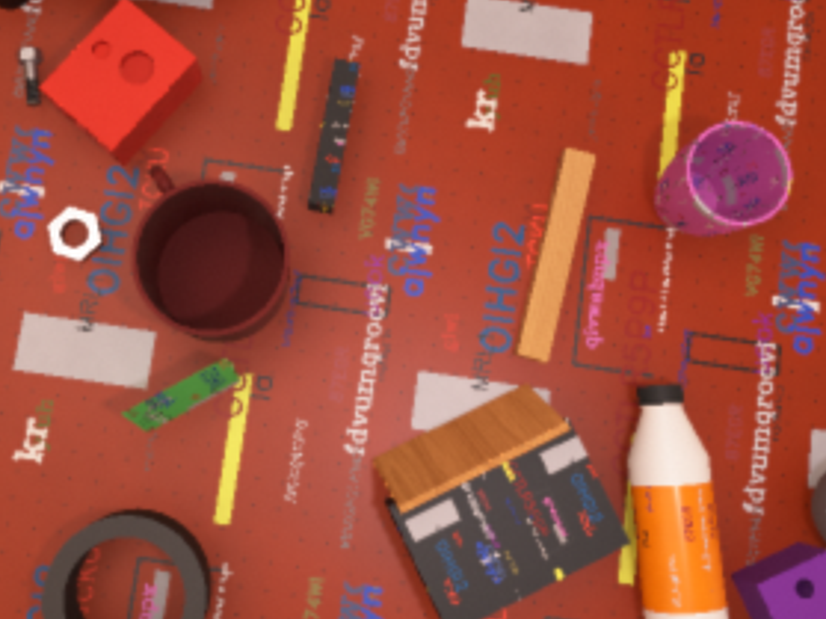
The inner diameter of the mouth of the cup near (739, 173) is 6.2 cm.
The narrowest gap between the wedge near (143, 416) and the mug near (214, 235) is 1.3 cm.
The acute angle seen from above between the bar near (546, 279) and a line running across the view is 76°.
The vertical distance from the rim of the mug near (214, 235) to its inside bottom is 9.7 cm.
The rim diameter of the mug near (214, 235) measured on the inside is 9.0 cm.
